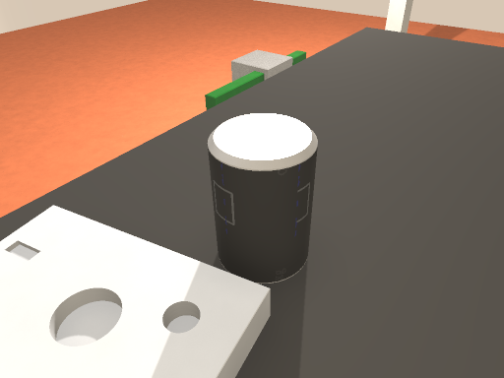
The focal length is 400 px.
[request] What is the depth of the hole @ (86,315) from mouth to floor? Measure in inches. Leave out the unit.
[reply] 0.5
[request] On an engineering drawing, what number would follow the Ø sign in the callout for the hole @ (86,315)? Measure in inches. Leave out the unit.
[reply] 1.7
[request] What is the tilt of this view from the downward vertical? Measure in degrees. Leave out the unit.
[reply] 54
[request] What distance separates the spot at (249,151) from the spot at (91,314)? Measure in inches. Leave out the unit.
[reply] 6.0
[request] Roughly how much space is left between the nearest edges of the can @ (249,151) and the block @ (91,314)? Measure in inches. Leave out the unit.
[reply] 0.7
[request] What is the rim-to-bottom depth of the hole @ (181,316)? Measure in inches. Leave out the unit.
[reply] 0.6
